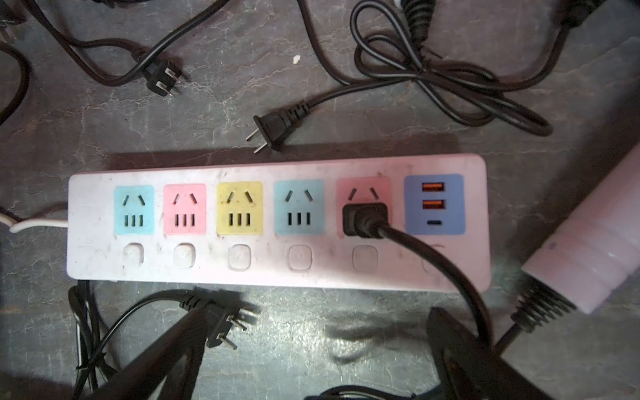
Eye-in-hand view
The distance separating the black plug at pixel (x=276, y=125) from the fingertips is 12.8 cm.
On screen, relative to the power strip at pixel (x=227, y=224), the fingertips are lower.
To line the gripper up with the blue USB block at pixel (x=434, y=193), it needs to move 7.1 cm to the right.
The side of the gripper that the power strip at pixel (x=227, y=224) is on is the left.
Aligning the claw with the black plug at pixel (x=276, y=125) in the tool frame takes 3.1 cm to the left and 5.6 cm up.
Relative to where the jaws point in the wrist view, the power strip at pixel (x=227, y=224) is 0.2 cm up.
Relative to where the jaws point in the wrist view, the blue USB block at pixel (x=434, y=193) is 2.8 cm up.
